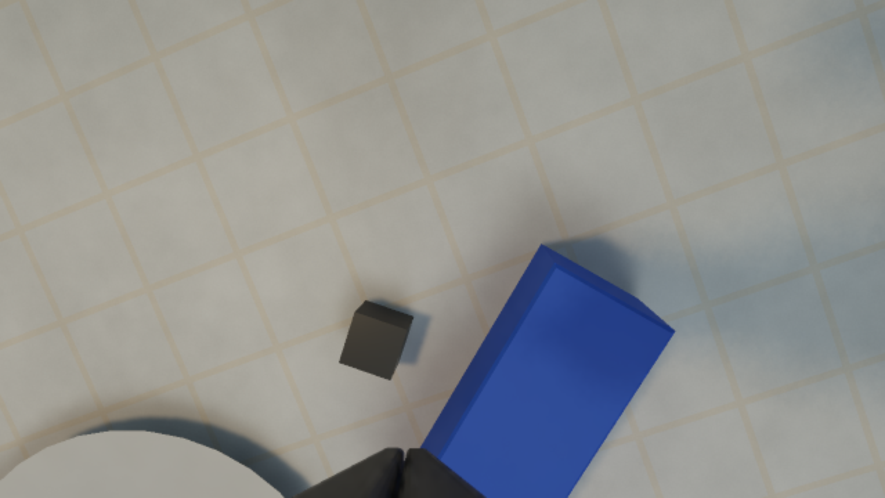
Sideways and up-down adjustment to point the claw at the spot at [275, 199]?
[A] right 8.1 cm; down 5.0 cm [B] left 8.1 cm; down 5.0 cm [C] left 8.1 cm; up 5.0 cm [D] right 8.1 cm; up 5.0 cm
[C] left 8.1 cm; up 5.0 cm
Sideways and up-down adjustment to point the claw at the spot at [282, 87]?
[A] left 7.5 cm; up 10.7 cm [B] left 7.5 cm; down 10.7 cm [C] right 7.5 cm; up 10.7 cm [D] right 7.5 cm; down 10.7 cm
[A] left 7.5 cm; up 10.7 cm
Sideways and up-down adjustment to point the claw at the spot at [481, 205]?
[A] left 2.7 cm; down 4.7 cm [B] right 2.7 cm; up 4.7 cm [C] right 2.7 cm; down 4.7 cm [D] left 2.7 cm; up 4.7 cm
[B] right 2.7 cm; up 4.7 cm
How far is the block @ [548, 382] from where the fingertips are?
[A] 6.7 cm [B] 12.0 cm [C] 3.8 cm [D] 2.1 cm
[B] 12.0 cm
